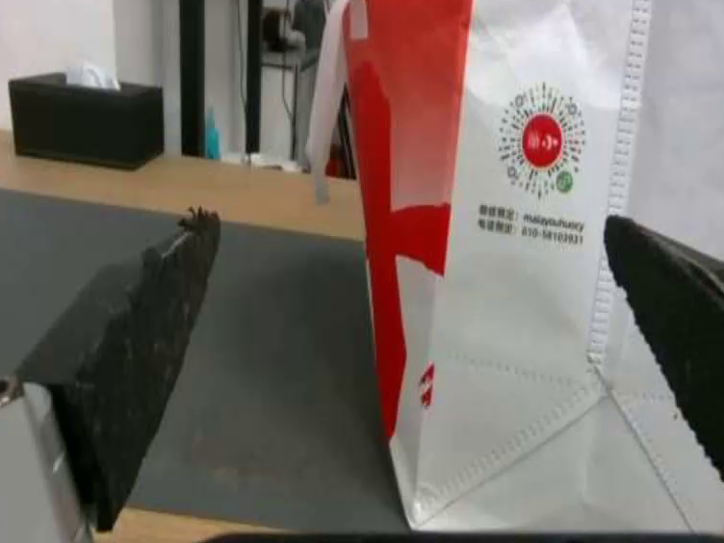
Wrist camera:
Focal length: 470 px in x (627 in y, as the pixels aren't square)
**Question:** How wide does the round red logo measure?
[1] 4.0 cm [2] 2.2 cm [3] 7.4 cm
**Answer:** [2] 2.2 cm

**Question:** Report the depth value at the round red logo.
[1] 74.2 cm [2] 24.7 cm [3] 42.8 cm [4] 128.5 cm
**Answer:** [2] 24.7 cm

